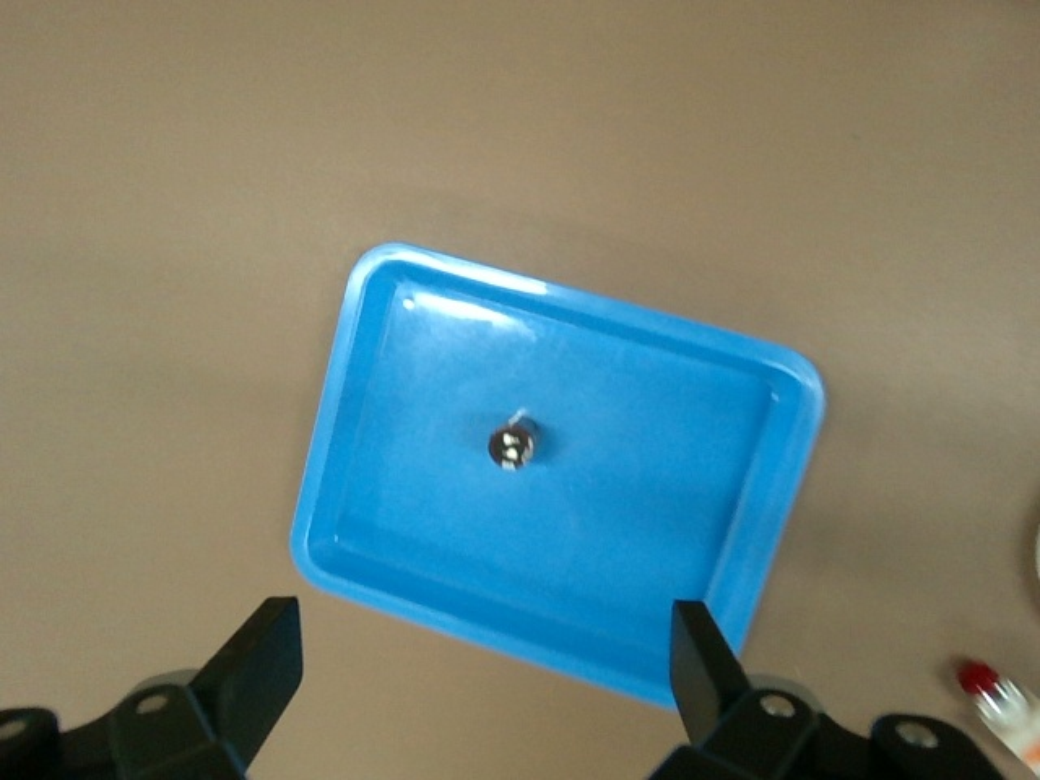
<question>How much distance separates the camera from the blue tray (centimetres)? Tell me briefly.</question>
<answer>Along the camera's viewing axis, the blue tray is 46.0 cm out.</answer>
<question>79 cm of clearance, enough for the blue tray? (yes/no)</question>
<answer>yes</answer>
